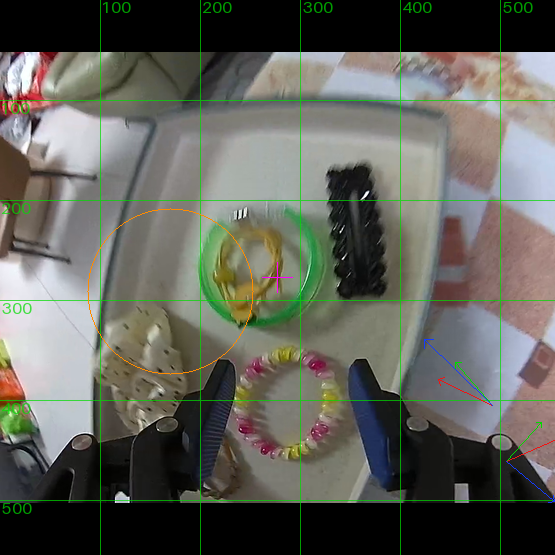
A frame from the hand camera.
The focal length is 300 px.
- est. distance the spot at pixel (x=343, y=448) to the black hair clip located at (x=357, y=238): 12.1 cm
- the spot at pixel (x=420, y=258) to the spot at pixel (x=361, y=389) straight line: 8.8 cm
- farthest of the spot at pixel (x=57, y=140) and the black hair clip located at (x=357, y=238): The spot at pixel (x=57, y=140)
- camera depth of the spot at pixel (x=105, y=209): 116.7 cm
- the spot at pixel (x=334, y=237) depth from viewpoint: 16.1 cm
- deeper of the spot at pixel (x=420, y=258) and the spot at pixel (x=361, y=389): The spot at pixel (x=420, y=258)
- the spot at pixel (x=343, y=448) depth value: 15.1 cm
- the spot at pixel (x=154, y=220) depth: 22.7 cm
